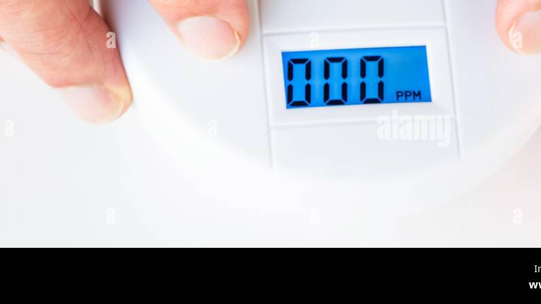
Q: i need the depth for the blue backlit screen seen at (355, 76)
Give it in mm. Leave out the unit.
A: 267
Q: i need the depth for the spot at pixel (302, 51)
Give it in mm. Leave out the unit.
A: 266
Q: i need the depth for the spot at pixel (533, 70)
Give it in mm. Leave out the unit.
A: 267
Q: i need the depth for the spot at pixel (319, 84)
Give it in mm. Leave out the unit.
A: 266
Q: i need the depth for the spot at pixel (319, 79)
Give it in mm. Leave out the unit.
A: 266
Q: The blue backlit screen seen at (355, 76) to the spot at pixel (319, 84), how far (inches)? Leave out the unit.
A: 0.3
